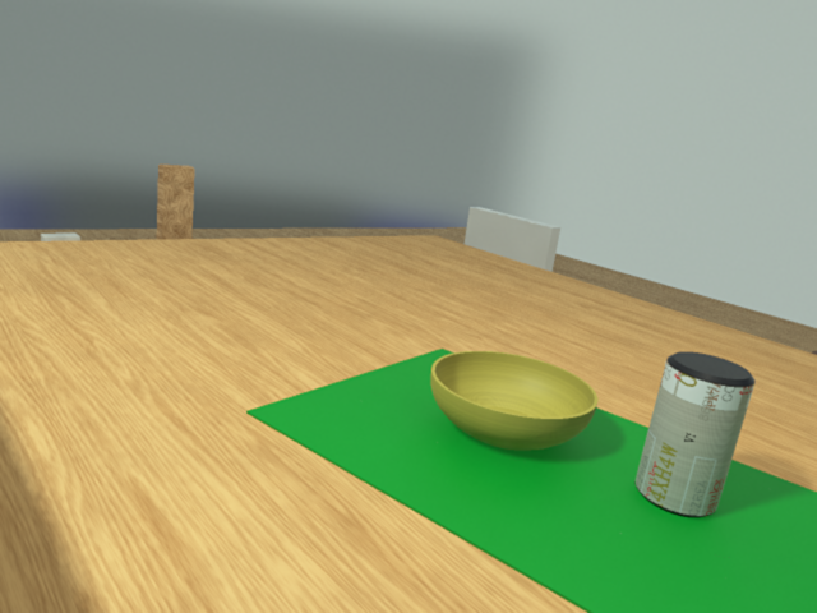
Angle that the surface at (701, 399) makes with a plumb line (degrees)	0 deg
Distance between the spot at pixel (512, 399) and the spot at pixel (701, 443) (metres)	0.219m
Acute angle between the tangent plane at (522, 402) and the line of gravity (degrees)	54 deg
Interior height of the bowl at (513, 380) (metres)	0.049m
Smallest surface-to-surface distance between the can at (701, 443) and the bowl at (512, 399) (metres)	0.050m
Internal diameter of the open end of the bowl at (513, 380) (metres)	0.154m
